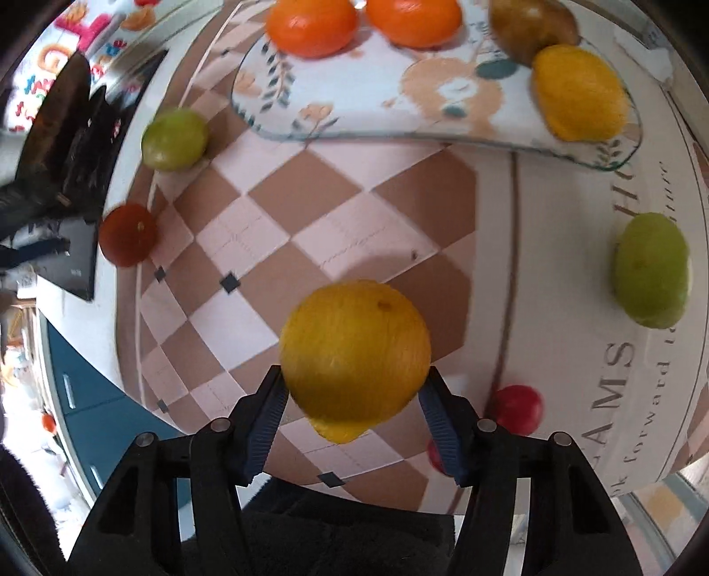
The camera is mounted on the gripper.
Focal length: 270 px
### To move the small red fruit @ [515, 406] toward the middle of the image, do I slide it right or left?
left

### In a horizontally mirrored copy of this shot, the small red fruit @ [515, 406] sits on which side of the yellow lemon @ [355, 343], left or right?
left

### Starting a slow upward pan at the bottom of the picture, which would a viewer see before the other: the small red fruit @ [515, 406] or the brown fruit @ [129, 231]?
the small red fruit

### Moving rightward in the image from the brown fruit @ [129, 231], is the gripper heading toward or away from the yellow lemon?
toward

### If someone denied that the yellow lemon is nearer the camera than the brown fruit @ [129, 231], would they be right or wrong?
wrong

